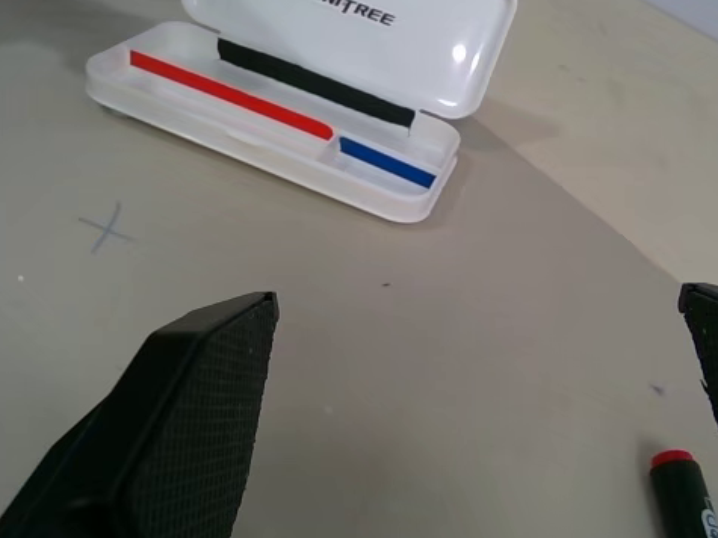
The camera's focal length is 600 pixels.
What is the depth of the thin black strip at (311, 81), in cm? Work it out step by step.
Physical size ≈ 12.1 cm
Opposite edges: (218, 47), (412, 119)
Size in the image = √((412 − 218)² + (119 − 47)²) = 207 px
Depth = focal length × physical size ÷ size in the image = 600 × 12.1 ÷ 207 = 35.1 cm
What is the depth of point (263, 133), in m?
0.30
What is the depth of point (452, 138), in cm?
35.5
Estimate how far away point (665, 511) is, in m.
0.23
